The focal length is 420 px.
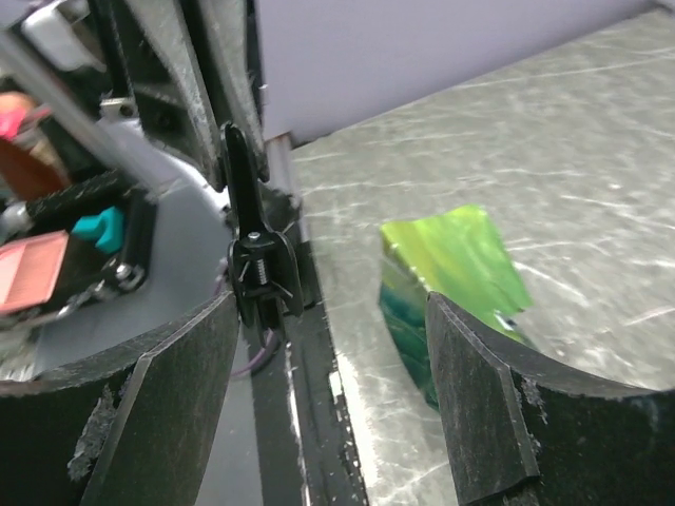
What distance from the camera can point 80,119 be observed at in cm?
67.7

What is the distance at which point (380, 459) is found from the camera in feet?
1.511

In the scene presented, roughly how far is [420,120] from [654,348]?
49.7 cm

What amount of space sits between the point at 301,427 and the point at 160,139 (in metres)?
0.412

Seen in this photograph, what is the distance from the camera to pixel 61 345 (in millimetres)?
681

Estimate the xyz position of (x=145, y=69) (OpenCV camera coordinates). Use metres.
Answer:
(-0.087, -0.079, 0.178)

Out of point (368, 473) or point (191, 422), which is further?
point (368, 473)

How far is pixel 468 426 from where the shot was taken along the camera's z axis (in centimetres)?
9.6

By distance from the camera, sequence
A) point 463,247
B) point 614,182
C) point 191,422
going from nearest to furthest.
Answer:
point 191,422
point 463,247
point 614,182

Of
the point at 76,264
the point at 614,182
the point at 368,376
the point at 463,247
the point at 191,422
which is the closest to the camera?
the point at 191,422

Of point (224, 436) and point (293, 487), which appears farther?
point (224, 436)

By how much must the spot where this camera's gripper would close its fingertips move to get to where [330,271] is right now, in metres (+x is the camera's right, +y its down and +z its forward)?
(-0.017, 0.012, 0.470)

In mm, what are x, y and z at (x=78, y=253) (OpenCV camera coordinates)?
(-459, 5, 706)

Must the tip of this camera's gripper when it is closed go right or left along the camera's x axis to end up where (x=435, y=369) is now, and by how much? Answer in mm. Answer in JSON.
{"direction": "right", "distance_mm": 34}

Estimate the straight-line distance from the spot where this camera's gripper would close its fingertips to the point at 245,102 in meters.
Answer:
0.079

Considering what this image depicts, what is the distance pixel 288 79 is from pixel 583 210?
0.520m

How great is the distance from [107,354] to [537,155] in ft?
2.175

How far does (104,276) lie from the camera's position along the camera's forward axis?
0.656 m

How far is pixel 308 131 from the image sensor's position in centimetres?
82.3

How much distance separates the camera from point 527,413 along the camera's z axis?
0.212 ft

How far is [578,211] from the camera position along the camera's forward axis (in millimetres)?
559

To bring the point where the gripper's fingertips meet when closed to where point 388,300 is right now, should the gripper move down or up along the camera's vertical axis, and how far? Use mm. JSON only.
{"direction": "down", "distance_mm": 31}

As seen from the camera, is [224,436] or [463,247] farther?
[224,436]

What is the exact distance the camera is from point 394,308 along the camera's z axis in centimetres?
40.6

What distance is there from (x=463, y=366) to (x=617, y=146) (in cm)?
64.6

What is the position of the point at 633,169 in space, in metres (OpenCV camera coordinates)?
(0.401, -0.114, 0.572)

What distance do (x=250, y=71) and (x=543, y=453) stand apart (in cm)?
19.0
